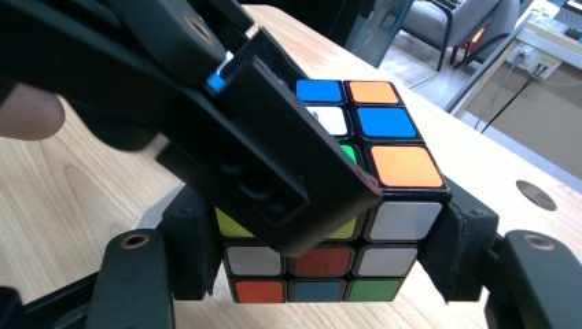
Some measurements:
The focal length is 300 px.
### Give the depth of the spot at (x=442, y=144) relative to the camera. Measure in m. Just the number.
0.386

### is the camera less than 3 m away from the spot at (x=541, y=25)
Yes.

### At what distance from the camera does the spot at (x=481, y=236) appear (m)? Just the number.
0.069

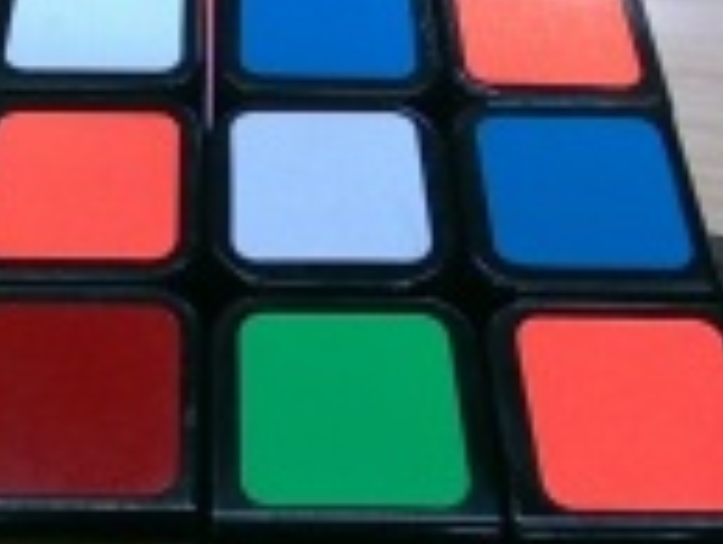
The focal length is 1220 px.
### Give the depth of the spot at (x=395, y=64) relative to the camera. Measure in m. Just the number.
0.090

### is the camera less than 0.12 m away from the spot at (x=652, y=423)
Yes.

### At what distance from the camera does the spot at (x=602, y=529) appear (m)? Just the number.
0.074

